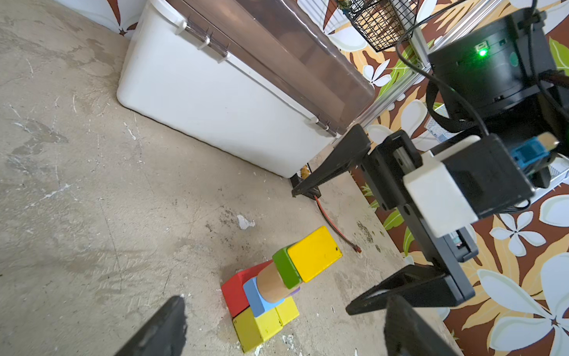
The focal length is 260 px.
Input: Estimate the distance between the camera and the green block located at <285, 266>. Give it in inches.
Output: 8.9 inches
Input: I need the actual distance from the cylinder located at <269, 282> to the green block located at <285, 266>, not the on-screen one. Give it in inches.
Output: 0.9 inches
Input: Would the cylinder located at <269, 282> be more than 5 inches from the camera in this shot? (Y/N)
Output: Y
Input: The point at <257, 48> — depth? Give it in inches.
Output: 12.2 inches
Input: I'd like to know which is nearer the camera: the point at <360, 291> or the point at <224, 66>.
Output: the point at <224, 66>
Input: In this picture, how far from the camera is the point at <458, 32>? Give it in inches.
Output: 29.5 inches
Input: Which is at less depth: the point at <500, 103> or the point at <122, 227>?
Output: the point at <500, 103>
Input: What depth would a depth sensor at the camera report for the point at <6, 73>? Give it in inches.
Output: 9.6 inches
